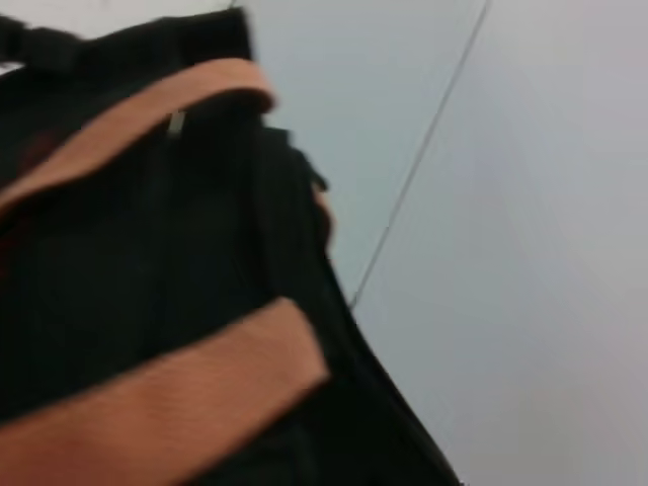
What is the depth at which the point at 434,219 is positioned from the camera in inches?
24.89

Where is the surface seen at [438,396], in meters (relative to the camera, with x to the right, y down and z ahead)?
(0.100, 0.141, 0.569)

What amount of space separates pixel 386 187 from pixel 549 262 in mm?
193

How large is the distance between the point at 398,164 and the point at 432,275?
13.8 centimetres

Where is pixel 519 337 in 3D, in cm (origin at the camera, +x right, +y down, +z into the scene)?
(17.0, 8.4, 55.4)

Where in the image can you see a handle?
(153, 406)

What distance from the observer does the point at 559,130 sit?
603 millimetres

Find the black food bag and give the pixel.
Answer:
[123,263]

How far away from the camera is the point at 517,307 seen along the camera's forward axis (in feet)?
1.85

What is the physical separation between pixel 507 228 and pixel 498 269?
0.139ft

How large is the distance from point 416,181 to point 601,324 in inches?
9.21

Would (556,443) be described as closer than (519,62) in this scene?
Yes

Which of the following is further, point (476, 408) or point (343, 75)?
point (343, 75)

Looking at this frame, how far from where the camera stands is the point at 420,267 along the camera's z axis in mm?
621

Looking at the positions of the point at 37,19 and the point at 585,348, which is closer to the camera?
the point at 585,348

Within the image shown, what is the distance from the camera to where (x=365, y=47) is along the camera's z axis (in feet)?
2.48

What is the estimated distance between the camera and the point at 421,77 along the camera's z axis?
2.298 ft

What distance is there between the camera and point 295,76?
2.605 feet

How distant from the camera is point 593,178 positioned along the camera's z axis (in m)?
0.57
